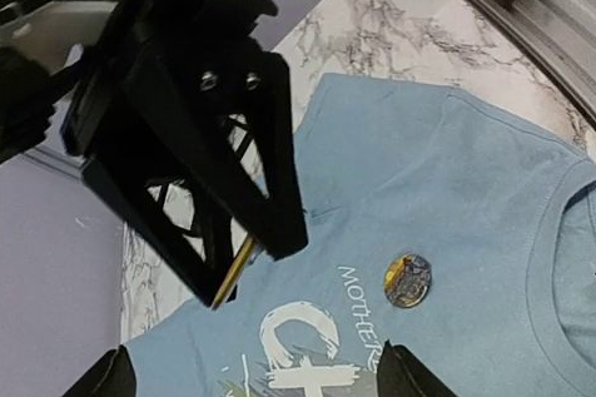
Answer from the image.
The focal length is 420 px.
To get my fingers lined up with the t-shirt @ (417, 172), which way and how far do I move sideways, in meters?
right by 0.143 meters

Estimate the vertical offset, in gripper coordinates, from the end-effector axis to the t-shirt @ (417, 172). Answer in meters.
down by 0.074 meters

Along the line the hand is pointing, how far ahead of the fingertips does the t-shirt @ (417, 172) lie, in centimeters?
approx. 24.9 centimeters

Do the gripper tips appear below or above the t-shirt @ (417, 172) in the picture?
below

